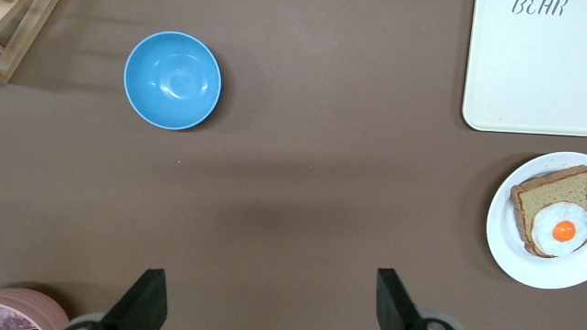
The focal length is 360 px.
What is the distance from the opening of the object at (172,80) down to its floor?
42 millimetres
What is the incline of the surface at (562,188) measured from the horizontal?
7 deg
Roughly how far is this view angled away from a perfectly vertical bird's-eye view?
12 deg
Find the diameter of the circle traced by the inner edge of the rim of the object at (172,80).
119 millimetres
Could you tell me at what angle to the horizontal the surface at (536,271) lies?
18 deg
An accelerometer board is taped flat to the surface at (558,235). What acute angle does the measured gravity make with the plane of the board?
84 deg
